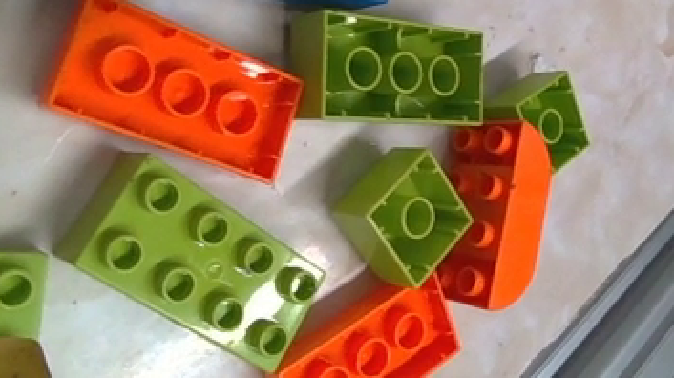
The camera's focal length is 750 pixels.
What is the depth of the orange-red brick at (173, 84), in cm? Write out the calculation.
Physical span ≈ 6.4 cm
Opposite edges: (62, 45), (290, 125)
Span in pixels = √((290 - 62)² + (125 - 45)²) = 242 px
Depth = focal length × physical span / span in pixels = 750 × 6.4 / 242 = 19.8 cm
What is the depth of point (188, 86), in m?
0.202
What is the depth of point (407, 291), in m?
0.247
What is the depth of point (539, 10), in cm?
30.7
